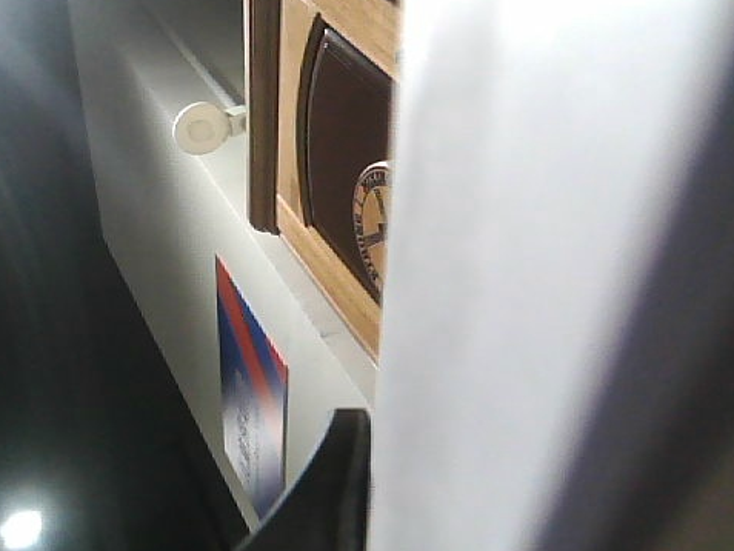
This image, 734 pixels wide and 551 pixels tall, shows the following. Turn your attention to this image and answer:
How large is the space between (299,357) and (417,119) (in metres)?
1.39

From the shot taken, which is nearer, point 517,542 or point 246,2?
point 517,542

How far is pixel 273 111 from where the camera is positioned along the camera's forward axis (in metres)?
1.19

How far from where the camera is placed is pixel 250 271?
157.4 centimetres

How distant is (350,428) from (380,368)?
0.106 ft

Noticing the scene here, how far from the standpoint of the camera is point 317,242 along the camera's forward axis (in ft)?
3.74

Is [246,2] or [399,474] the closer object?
[399,474]

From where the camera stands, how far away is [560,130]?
5.0 cm

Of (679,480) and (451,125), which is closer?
(451,125)

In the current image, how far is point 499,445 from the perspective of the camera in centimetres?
6.1

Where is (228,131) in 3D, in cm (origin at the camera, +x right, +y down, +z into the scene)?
(-28.2, -29.5, 156.4)

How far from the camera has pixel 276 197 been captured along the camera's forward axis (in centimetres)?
129.7

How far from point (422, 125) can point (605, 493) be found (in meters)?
0.04

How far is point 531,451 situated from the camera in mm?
57

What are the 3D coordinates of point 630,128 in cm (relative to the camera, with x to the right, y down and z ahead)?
(1.6, -0.9, 4.5)

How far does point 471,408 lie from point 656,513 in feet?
0.19

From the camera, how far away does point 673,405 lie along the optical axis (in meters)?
0.07
